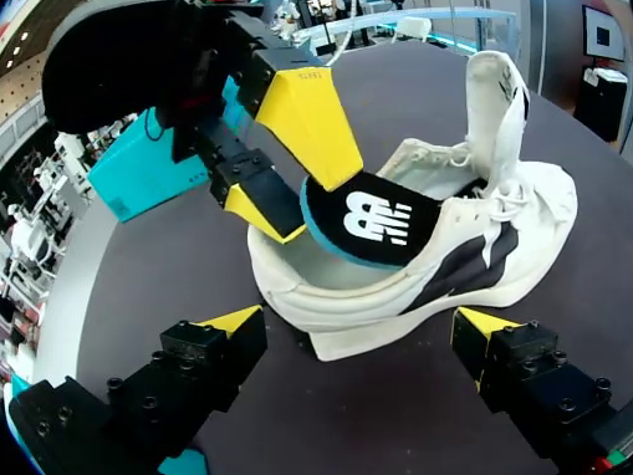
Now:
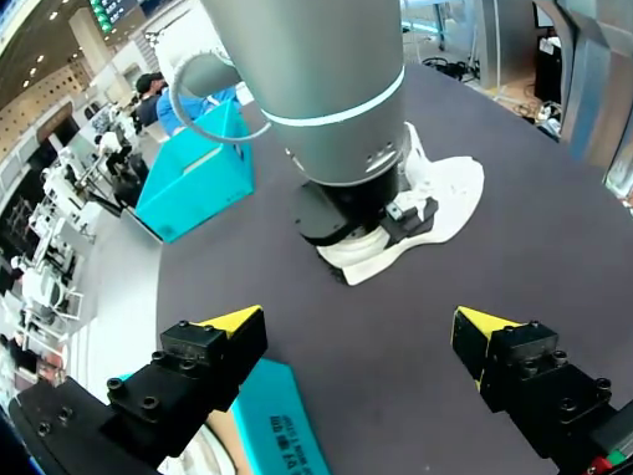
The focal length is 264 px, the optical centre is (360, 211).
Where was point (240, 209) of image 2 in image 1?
[203, 197]
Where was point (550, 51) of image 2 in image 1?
[594, 83]
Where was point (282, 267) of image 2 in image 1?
[226, 298]
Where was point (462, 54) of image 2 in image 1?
hidden
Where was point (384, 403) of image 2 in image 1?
out of view
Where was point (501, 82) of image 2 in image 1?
hidden
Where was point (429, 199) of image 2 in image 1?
[508, 228]
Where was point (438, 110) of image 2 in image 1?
hidden
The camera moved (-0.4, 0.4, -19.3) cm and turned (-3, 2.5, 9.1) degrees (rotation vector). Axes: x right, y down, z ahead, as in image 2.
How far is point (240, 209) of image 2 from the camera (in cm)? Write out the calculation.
Match in image 1: (203, 197)
Lens distortion: too large to triangulate
Estimated depth: about 56.9 cm
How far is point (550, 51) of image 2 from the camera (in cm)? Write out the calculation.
Match in image 1: (594, 83)
Lens distortion: too large to triangulate
Estimated depth: about 130.4 cm
